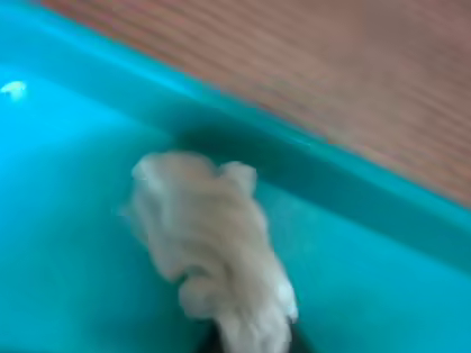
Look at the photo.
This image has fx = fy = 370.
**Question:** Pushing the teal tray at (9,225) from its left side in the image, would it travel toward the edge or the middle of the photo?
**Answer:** The middle.

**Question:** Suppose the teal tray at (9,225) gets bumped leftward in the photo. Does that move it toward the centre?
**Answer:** No.

